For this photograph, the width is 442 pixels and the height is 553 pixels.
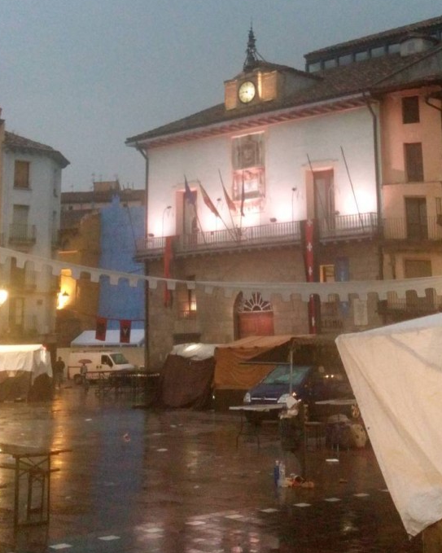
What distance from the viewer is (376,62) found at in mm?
38802

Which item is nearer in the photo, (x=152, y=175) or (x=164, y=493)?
(x=164, y=493)

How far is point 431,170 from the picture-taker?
33.5m

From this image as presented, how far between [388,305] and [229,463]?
715 inches

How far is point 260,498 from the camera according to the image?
11213mm

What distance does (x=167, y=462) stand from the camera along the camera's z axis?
596 inches

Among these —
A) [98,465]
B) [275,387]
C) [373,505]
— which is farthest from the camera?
[275,387]

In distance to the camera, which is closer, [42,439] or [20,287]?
[42,439]

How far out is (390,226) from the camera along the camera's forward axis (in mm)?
33265

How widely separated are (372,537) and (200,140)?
3277 centimetres

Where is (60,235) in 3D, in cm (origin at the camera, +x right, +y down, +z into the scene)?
(-1067, -271, 5461)

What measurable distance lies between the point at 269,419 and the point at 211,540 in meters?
13.0

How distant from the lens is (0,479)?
12640mm

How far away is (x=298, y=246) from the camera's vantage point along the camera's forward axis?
3518cm

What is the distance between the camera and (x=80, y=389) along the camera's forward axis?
132ft

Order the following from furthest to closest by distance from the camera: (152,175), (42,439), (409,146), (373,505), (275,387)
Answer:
(152,175), (409,146), (275,387), (42,439), (373,505)

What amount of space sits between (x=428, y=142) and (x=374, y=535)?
1062 inches

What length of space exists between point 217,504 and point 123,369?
1257 inches

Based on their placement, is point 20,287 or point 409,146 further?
point 20,287

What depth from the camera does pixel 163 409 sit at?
29.2 meters

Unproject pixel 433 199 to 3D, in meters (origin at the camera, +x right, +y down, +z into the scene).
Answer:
(8.63, -3.14, 33.18)

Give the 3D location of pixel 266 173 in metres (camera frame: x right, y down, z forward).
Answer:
(2.08, -4.73, 37.41)

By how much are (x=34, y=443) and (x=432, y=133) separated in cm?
2260
